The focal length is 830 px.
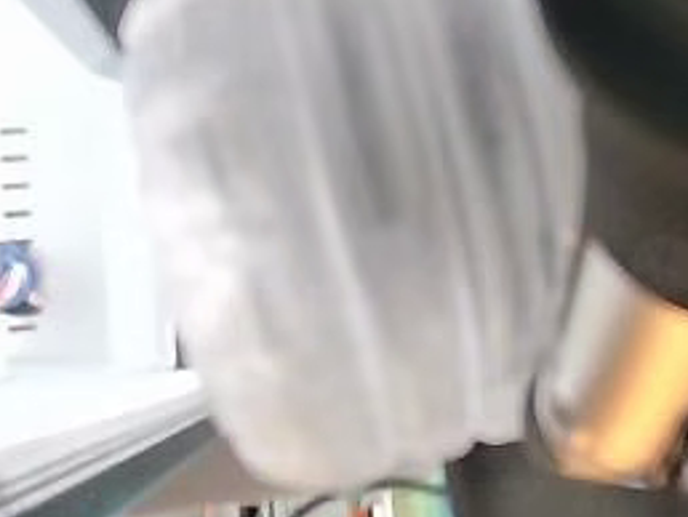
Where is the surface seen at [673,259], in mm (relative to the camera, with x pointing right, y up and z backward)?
(34, 0, -81)

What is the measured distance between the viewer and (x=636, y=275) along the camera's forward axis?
88mm

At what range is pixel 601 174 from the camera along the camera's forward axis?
0.083 meters

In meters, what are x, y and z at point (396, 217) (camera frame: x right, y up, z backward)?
(0.007, 0.006, -0.117)

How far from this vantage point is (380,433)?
0.131 meters

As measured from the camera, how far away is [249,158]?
0.119 metres

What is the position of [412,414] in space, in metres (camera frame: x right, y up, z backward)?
(0.011, -0.025, -0.129)

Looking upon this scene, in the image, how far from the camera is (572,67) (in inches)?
3.10

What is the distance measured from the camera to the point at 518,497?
209 mm

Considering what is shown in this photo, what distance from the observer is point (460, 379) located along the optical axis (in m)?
0.127

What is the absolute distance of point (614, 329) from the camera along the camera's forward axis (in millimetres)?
102

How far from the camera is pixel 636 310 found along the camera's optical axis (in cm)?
9.6
